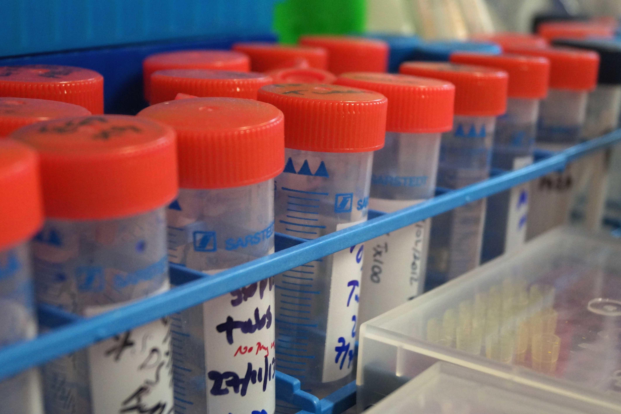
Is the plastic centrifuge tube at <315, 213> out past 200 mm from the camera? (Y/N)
Y

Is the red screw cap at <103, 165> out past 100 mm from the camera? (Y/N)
Y

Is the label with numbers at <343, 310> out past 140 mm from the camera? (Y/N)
Y

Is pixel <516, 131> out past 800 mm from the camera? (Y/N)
N

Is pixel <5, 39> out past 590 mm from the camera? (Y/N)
N

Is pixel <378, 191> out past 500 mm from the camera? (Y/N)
N

